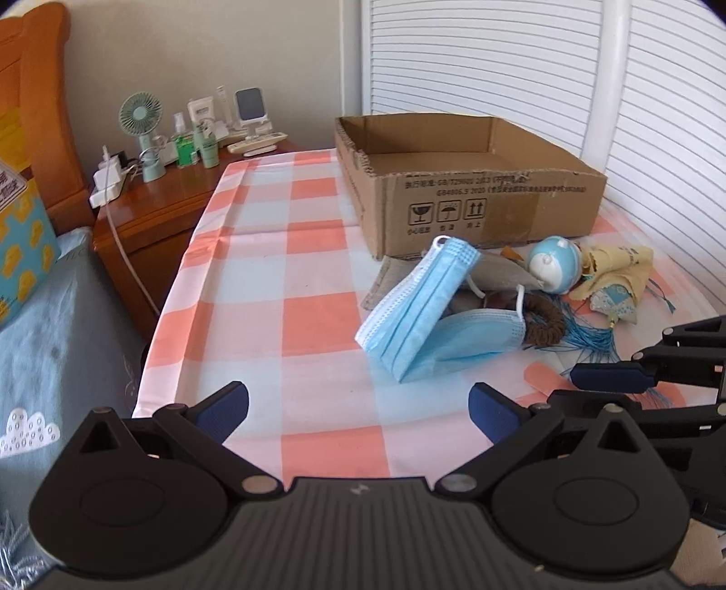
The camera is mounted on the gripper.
Depth reading at the spot at pixel (440, 292)?
=> 17.6cm.
Looking at this photo, would you say the spot at pixel (601, 191) is nearer to the camera than the spot at pixel (137, 433)?
=> No.
how far is the spot at pixel (409, 407) from the spot at pixel (195, 120) in real life
=> 67.4cm.
depth from camera for the spot at pixel (409, 407)
=> 18.5cm.
Tell me the distance from the viewpoint to the spot at pixel (185, 432).
=> 7.5cm.
Verify: the spot at pixel (177, 354) has smaller depth from the camera than the spot at pixel (195, 120).
=> Yes.
How far are the spot at pixel (137, 433) and the spot at pixel (601, 191) from each other?
=> 39.6cm.
